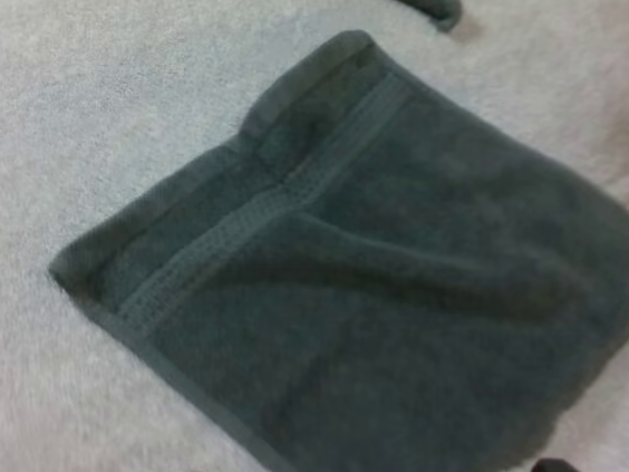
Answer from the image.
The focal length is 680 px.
Can you tell how far the spot at <193, 236> is from the camera, in cm? Return JSON. -> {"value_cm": 36.3}
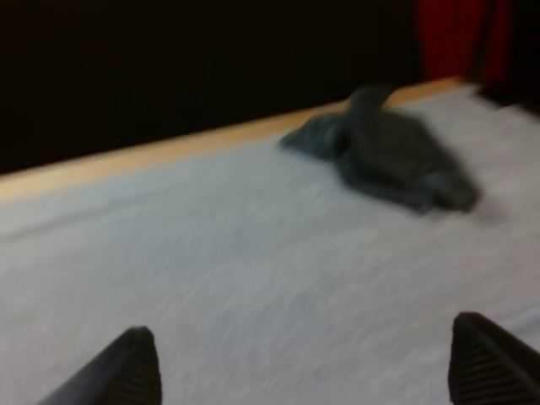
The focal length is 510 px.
Can you tell how far the spot at <380, 163> is from the camera, in cm? Return JSON. -> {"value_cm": 68.1}
